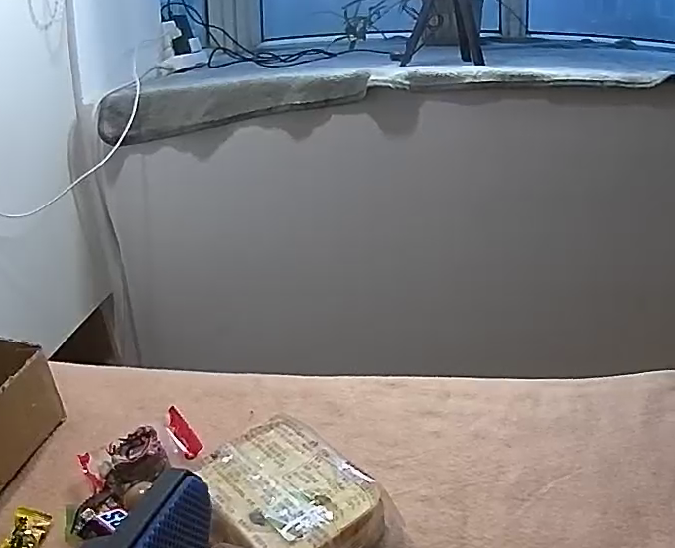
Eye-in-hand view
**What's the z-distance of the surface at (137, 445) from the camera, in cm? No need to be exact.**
39 centimetres

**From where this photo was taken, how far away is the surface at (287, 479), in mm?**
333 millimetres

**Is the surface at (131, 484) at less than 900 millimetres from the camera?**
Yep

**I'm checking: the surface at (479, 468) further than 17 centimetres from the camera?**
Yep

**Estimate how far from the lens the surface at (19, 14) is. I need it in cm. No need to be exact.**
71 centimetres

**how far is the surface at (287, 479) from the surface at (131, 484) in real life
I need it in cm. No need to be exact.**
12 centimetres

